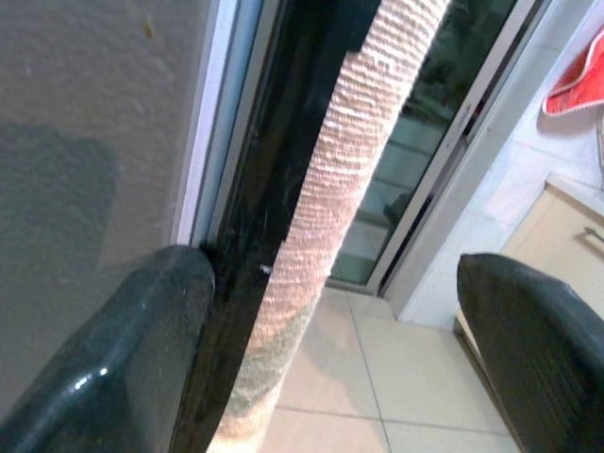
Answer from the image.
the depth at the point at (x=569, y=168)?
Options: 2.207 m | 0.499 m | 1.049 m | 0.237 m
1.049 m
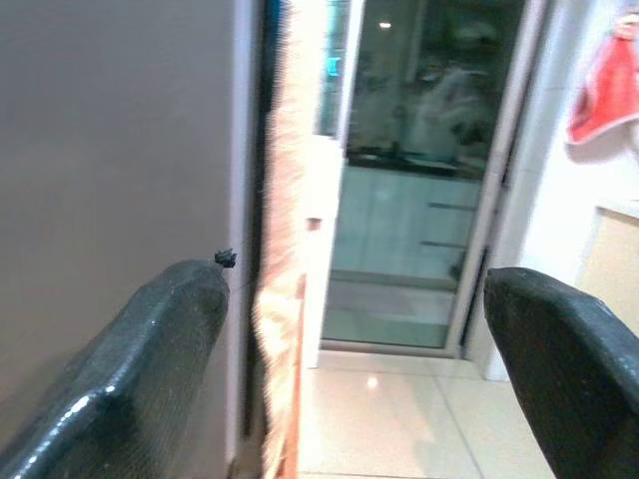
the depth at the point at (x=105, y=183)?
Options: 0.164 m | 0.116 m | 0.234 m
0.234 m
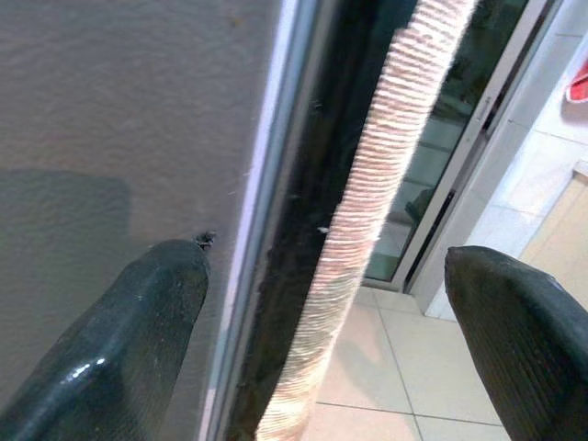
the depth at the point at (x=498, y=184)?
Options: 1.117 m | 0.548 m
1.117 m
